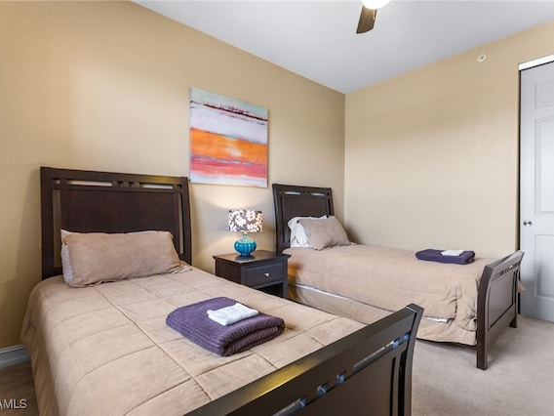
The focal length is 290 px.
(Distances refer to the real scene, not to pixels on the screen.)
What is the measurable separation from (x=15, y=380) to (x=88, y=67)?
7.49 ft

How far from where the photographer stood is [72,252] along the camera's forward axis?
6.05 feet

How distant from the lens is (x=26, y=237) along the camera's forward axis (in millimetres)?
2056

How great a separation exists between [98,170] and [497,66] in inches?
163

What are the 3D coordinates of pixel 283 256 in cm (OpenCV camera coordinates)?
(6, 49, 293)

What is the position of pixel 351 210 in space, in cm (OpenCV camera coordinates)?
(116, 4, 451)

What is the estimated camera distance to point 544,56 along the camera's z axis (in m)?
2.90

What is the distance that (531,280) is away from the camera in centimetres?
302

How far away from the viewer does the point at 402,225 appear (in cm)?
394

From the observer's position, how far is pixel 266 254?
9.83 feet

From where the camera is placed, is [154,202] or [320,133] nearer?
[154,202]

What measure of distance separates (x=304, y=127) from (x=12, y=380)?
373 cm

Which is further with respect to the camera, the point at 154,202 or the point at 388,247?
the point at 388,247

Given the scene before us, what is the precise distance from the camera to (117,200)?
2361 millimetres

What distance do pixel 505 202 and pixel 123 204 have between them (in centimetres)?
378

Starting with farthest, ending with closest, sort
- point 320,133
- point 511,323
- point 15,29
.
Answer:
point 320,133, point 511,323, point 15,29

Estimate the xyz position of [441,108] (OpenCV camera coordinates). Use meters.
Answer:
(2.03, -1.22, 3.61)

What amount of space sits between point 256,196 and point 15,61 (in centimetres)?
232

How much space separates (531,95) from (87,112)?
13.8 feet

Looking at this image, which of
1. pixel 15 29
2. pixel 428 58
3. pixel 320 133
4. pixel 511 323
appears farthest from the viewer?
pixel 320 133

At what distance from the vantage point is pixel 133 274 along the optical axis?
1989 millimetres

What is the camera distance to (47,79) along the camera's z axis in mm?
2120
